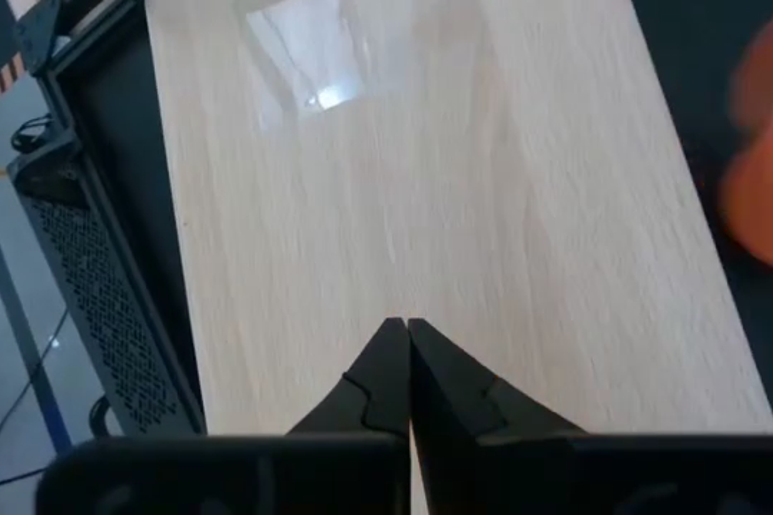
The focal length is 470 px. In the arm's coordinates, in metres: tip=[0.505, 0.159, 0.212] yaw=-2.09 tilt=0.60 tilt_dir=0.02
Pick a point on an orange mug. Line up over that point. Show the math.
Orange mug: pixel (769, 186)
Where the gripper would land: (449, 341)
Offset right in the image ≈ 0.144 m
Offset up in the image ≈ 0.074 m
Image right, in the arm's axes = (cos(yaw), sin(yaw)) = (cos(-2.09), sin(-2.09)) = (-0.496, -0.868)
Image up, in the arm's axes = (-sin(yaw), cos(yaw)) = (0.868, -0.496)
Move = offset right × image right + offset up × image up = 0.144 × (-0.496, -0.868) + 0.074 × (0.868, -0.496) = (-0.007, -0.162) m
Goal = tip + move = (0.505, 0.159) + (-0.007, -0.162) = (0.498, -0.003) m
Length of the move = √((-0.007)² + (-0.162)²) = 0.162 m
Already lined up (within 0.02 m)? 0.162 ≥ 0.02, so no
